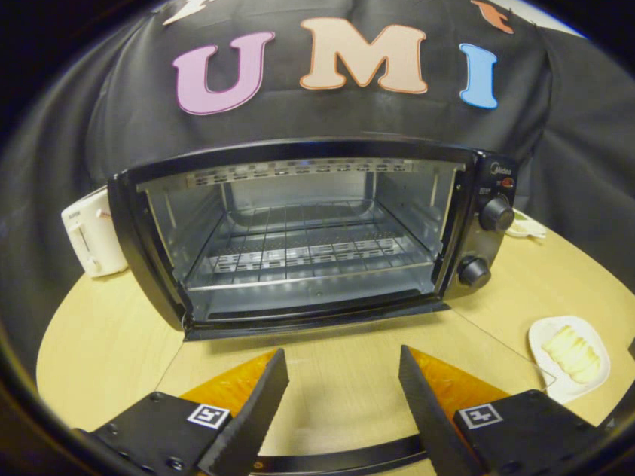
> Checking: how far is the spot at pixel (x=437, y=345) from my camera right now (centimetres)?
20.9 centimetres
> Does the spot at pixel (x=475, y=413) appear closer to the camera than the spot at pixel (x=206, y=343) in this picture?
yes
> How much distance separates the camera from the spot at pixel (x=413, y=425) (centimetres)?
13.1 centimetres
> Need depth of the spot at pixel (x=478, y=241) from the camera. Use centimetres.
20.2 centimetres
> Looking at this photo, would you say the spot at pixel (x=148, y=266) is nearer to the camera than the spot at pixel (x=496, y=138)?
yes
